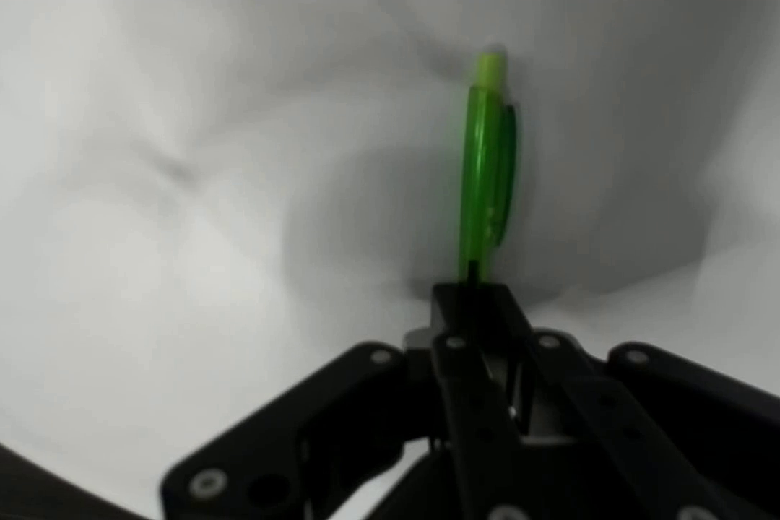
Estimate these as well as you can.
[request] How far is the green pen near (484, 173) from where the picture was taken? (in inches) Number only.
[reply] 6.1
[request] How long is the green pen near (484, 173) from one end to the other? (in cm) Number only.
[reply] 6.8
